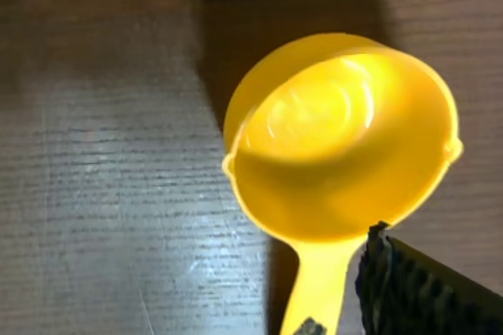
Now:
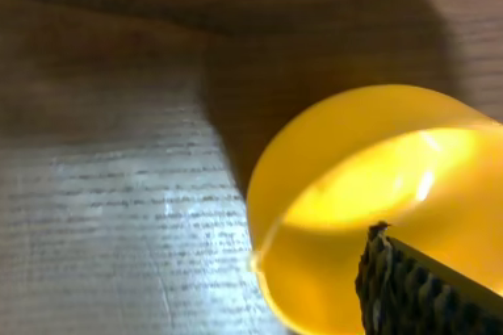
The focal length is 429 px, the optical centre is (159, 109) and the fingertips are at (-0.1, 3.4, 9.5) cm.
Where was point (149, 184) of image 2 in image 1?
[147, 124]
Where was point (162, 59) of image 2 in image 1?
[158, 19]
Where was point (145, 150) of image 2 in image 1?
[144, 95]
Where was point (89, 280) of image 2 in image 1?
[98, 207]
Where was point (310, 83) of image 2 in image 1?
[274, 40]
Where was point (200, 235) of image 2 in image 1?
[187, 168]
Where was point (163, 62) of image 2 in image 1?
[159, 22]
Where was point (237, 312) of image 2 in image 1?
[220, 236]
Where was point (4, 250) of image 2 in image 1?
[28, 179]
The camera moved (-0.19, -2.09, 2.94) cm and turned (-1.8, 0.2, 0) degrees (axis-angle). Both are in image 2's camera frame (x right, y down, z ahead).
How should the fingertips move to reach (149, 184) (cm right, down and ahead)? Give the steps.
Match in image 1: (147, 124)
Lens distortion: small
Without the rotation = (147, 124) rotated by (1.8, -0.2, 0) degrees = (146, 111)
Parallax in y = 111 - 184 = -73 px
Pixels from centre = 111 - 109 = 2 px
Depth = (focal length * move down - pixels from centre * move ahead) / parallax = (429 * (-2.09) - 2 * 2.94) / (-73) = (-896.61 - 5.88) / (-73) = -902.49 / (-73) = 12.4 cm
Right of the camera = (x - centre x) * depth / focal length = (149 - 159) * 12.4 / 429 = -0.3 cm
Down from the camera = (y - centre y) * depth / focal length = (184 - 109) * 12.4 / 429 = 2.2 cm
Offset = (right, down, depth) - fingertips = (-0.3, 2.2, 12.4) - (-0.1, 3.4, 9.5) = (-0.2, -1.2, 2.9) cm
Is that point where the fingertips would close? no
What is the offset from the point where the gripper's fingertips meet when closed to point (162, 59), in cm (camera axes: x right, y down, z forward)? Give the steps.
Match in image 1: (158, 19)
Lens distortion: small
Without the rotation = (158, 19) rotated by (1.8, -0.2, 0) degrees = (156, 5)
Parallax in y = 5 - 59 = -54 px
Pixels from centre = 5 - 109 = -104 px
Depth = (focal length * move down - pixels from centre * move ahead) / parallax = (429 * (-2.09) - (-104) * 2.94) / (-54) = (-896.61 - (-305.76)) / (-54) = -590.85 / (-54) = 10.9 cm
Right of the camera = (x - centre x) * depth / focal length = (162 - 159) * 10.9 / 429 = 0.1 cm
Down from the camera = (y - centre y) * depth / focal length = (59 - 109) * 10.9 / 429 = -1.3 cm
Offset = (right, down, depth) - fingertips = (0.1, -1.3, 10.9) - (-0.1, 3.4, 9.5) = (0.2, -4.7, 1.4) cm
Is that point where the fingertips would close? no
